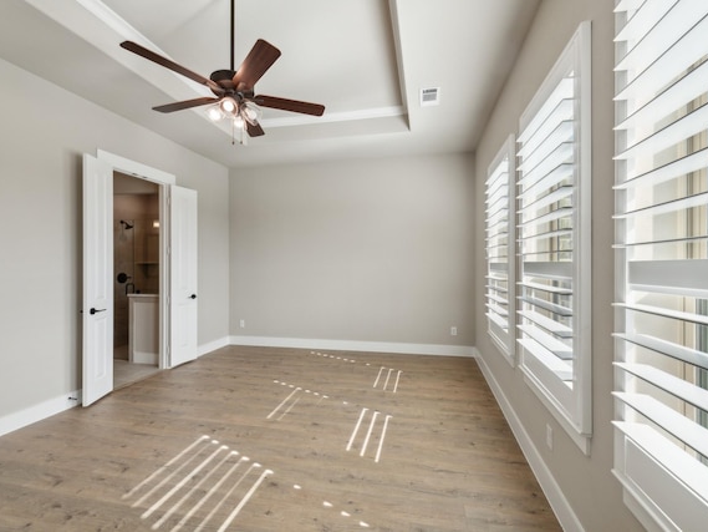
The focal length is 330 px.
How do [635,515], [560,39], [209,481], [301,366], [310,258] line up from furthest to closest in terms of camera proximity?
[310,258], [301,366], [209,481], [560,39], [635,515]

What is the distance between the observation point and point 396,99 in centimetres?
370

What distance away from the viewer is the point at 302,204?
5.25 metres

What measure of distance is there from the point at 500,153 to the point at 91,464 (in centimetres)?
388

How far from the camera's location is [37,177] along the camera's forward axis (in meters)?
2.94

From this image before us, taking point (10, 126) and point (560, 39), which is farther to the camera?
point (10, 126)

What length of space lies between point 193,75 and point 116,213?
17.3 feet

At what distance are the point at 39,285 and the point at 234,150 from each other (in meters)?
2.67

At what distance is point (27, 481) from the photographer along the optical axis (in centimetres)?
211

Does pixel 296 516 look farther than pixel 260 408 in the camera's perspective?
No

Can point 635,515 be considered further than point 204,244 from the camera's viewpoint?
No

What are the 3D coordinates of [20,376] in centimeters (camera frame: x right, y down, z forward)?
(-274, 91, 280)

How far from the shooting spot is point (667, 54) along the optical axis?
88 cm

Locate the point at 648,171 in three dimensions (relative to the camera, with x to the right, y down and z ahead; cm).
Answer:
(95, -30, 103)

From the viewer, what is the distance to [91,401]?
3.20 m

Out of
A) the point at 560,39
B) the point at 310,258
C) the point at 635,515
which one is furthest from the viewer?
the point at 310,258

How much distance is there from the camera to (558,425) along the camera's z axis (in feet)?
5.65

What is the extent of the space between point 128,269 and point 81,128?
3691mm

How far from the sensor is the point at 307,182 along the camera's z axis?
205 inches

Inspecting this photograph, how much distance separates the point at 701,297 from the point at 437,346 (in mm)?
4175

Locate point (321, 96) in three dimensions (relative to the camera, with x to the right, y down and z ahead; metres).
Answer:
(-0.35, -1.88, 3.68)

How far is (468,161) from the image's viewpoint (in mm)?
4667

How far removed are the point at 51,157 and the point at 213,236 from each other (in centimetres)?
230
